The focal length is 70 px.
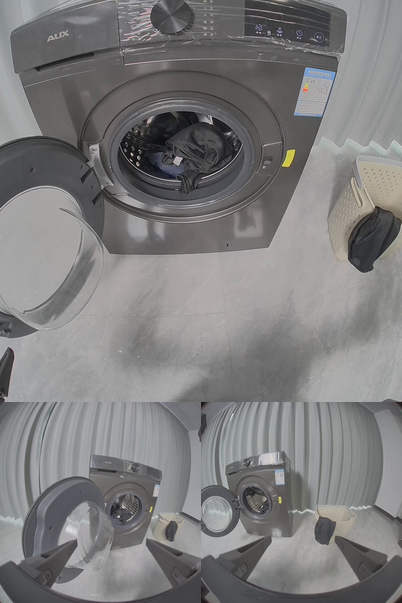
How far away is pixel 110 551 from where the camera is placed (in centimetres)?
67.2

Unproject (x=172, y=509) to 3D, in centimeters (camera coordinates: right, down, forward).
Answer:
(194.8, 18.1, 142.0)

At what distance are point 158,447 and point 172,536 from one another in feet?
4.718

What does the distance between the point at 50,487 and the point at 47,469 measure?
3.260ft

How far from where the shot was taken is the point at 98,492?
1.118ft

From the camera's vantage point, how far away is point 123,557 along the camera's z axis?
1.970 feet

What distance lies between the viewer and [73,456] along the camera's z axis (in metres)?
0.830

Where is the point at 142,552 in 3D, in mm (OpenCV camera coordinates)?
(442, 561, 622)

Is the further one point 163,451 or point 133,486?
point 163,451

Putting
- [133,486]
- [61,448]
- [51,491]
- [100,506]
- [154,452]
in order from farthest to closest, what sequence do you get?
[154,452] → [61,448] → [133,486] → [100,506] → [51,491]

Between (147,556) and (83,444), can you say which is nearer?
(147,556)

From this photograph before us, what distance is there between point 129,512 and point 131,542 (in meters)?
0.336

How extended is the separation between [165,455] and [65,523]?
1.772 m

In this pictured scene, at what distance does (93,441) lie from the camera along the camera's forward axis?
792mm

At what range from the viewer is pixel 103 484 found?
45.8cm

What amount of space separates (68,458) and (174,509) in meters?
2.683

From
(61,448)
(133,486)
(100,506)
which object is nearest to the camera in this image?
(100,506)

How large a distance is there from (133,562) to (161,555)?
29.75 inches

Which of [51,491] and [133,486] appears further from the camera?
[133,486]

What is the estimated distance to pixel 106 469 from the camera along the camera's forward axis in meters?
0.426

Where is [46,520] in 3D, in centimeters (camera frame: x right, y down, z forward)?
(-11.1, 3.7, 13.1)

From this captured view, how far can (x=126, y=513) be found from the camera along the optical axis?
70.3cm

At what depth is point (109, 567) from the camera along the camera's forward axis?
0.511 meters
